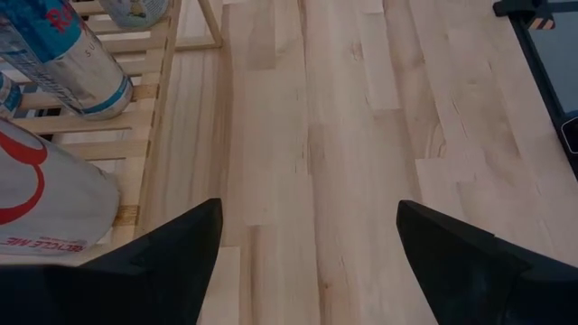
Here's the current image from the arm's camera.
- Which vertical rule-of-thirds line is the red-lettered can at pixel column 59, row 194 farther from: left or right?
- right
- Is the horizontal gap from the red-lettered can at pixel column 59, row 194 to the left edge bigger than half the image width?
- no
- If the screen darkens row by row starting at the top, which of the red-lettered can at pixel column 59, row 194 or the white can at pixel column 135, row 13 goes dark first?
- the white can
- A robot must accept the correct claim about distance to the camera. Which does it accept: the white can at pixel column 135, row 13 is nearer or the red-lettered can at pixel column 59, row 194 is nearer?
- the red-lettered can is nearer
- As the wrist camera sees it, which direction, left or right, brings the gripper toward contact with the white can at pixel column 135, row 13?
- left
- Would the red-lettered can at pixel column 59, row 194 take up less of the picture if it were relocated to the white can at pixel column 135, row 13's position?
- yes
